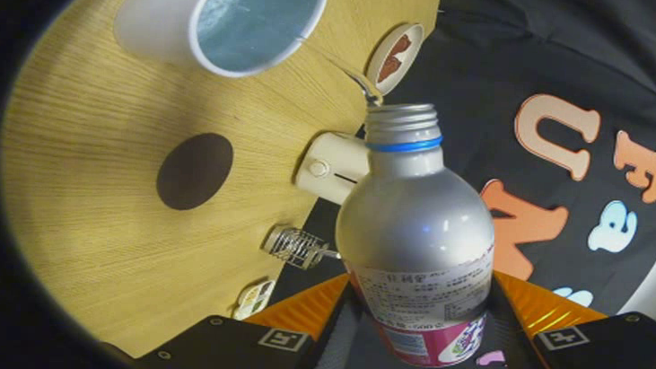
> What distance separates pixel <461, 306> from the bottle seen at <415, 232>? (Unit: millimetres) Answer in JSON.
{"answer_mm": 46}
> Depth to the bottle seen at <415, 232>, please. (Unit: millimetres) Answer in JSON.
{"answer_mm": 93}
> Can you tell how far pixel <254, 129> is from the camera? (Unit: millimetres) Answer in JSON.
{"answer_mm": 326}
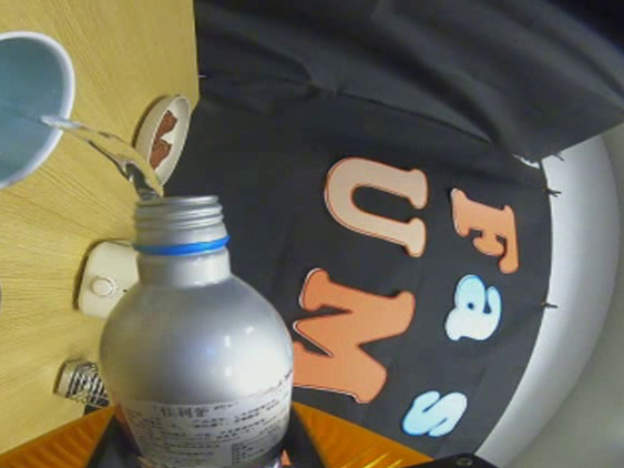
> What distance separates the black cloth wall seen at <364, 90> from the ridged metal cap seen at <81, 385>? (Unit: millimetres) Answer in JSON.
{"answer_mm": 1003}
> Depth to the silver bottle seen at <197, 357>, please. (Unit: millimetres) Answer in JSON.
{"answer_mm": 87}
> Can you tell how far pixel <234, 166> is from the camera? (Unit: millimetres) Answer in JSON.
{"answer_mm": 876}
